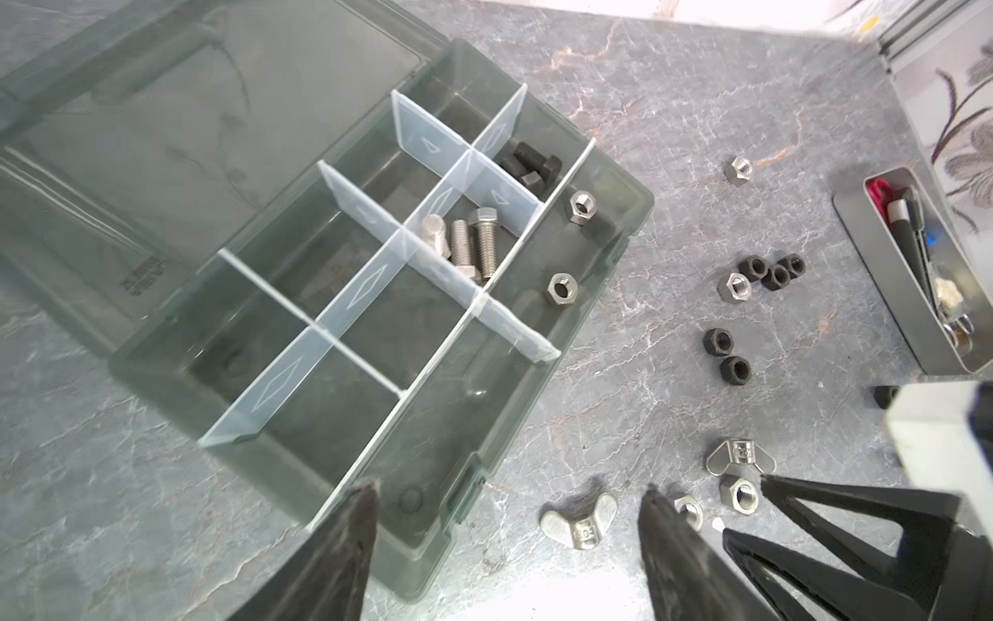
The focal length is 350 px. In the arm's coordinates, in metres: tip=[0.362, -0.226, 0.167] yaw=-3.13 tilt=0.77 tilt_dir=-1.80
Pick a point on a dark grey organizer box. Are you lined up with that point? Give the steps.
Dark grey organizer box: at (617, 252)
Spot straight below the gripper: (452, 449)
Error right in the picture ≈ 0.110 m
Error up in the picture ≈ 0.127 m
Picture right, in the arm's axes = (cos(yaw), sin(yaw)) = (cos(-3.13), sin(-3.13)) = (-1.000, -0.012)
Picture up, in the arm's axes = (-sin(yaw), cos(yaw)) = (0.012, -1.000)
Move = error right * picture right + error up * picture up = 0.110 * (-1.000, -0.012) + 0.127 * (0.012, -1.000) = (-0.108, -0.128) m
Goal = tip + move = (0.362, -0.226) + (-0.108, -0.128) = (0.254, -0.354) m
Distance to move = sqrt((-0.108)^2 + (-0.128)^2) = 0.167 m
Lined up (within 0.02 m)? 0.167 >= 0.02, so no
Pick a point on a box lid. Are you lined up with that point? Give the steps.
Box lid: at (161, 133)
Spot straight below the gripper: (452, 449)
Error right in the picture ≈ -0.215 m
Error up in the picture ≈ 0.205 m
Picture right, in the arm's axes = (cos(yaw), sin(yaw)) = (cos(-3.13), sin(-3.13)) = (-1.000, -0.012)
Picture up, in the arm's axes = (-sin(yaw), cos(yaw)) = (0.012, -1.000)
Move = error right * picture right + error up * picture up = -0.215 * (-1.000, -0.012) + 0.205 * (0.012, -1.000) = (0.217, -0.202) m
Goal = tip + move = (0.362, -0.226) + (0.217, -0.202) = (0.579, -0.428) m
Distance to move = sqrt(0.217^2 + (-0.202)^2) = 0.296 m
Lined up (within 0.02 m)? 0.296 >= 0.02, so no
